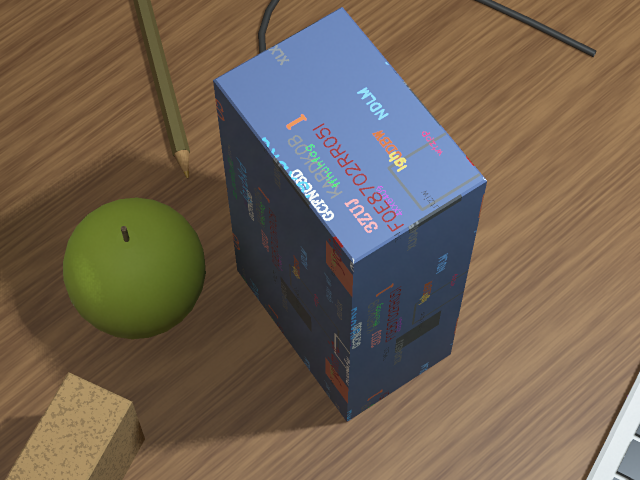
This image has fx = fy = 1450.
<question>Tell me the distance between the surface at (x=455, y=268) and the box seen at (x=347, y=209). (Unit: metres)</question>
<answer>0.076m</answer>
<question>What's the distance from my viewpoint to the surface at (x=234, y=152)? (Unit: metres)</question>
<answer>0.549m</answer>
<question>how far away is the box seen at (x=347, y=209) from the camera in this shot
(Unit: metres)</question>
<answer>0.495m</answer>
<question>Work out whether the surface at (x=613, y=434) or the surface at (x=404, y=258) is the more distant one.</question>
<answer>the surface at (x=613, y=434)</answer>
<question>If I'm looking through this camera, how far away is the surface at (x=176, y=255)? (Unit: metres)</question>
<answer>0.612m</answer>
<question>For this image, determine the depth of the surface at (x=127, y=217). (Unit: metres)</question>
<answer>0.615m</answer>
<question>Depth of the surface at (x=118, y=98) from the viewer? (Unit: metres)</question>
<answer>0.706m</answer>
